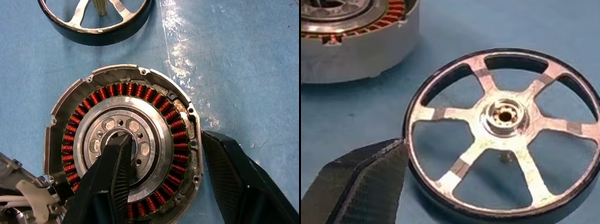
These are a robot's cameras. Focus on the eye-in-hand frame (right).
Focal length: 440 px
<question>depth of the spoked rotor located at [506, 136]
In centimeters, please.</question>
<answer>17.8</answer>
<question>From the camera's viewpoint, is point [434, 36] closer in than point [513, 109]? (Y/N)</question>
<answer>N.</answer>
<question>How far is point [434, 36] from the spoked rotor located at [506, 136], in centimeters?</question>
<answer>11.5</answer>
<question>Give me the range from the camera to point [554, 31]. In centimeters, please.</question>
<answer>29.2</answer>
